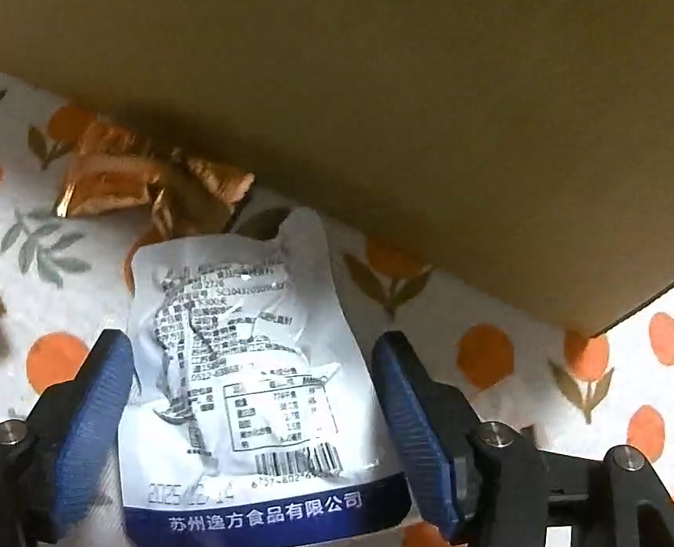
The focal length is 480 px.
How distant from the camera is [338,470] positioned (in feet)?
0.334

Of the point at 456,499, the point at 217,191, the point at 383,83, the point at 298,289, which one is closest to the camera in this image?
the point at 456,499

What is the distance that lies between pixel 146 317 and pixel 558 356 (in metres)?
0.124

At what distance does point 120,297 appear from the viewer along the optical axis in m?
0.130

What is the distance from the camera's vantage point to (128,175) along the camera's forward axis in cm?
13.0

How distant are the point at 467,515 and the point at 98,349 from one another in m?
0.085

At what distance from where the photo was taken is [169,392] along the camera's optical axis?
0.358ft

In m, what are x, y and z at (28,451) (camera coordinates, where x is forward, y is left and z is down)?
(0.066, 0.051, 0.033)

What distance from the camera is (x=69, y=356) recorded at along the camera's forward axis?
0.120 m

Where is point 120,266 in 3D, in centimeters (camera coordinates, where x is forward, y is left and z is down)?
(13.5, 6.5, -0.1)

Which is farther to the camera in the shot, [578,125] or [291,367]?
[291,367]

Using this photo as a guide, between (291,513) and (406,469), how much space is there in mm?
27

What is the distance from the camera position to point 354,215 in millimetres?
145

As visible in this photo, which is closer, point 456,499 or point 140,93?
point 456,499

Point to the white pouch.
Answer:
(257, 385)

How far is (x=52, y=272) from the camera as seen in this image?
0.129 m

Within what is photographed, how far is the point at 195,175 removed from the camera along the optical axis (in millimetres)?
137

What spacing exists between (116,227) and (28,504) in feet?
0.326
